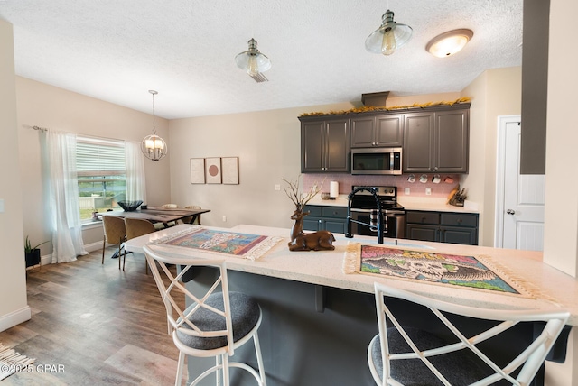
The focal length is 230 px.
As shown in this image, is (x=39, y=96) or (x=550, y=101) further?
(x=39, y=96)

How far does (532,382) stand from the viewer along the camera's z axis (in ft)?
2.93

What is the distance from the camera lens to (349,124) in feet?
11.9

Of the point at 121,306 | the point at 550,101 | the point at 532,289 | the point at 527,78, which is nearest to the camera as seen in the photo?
the point at 532,289

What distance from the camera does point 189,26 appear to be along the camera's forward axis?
2020 mm

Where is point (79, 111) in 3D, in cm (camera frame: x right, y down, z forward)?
(-343, -134, 371)

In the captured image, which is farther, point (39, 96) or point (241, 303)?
point (39, 96)

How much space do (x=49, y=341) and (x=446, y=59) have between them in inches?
183

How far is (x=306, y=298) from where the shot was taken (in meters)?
1.17

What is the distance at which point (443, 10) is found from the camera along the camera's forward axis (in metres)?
1.80

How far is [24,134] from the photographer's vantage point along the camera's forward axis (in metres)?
3.13

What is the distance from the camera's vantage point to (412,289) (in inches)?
31.1

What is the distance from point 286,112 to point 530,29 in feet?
11.6

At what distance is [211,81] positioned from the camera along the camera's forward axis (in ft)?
10.4

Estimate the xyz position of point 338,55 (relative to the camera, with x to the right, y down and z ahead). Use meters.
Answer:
(0.54, -1.51, 2.48)

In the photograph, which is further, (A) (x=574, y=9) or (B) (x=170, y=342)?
(B) (x=170, y=342)

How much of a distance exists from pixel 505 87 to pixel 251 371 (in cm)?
380

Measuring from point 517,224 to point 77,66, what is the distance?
18.5 feet

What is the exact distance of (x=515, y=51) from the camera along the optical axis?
2.35 metres

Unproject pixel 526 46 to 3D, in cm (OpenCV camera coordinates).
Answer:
(120, -75, 115)

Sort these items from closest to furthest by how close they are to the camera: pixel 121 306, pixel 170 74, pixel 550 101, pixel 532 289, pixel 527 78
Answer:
pixel 532 289
pixel 550 101
pixel 527 78
pixel 121 306
pixel 170 74

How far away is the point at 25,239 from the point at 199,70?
10.9ft

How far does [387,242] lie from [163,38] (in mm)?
2685
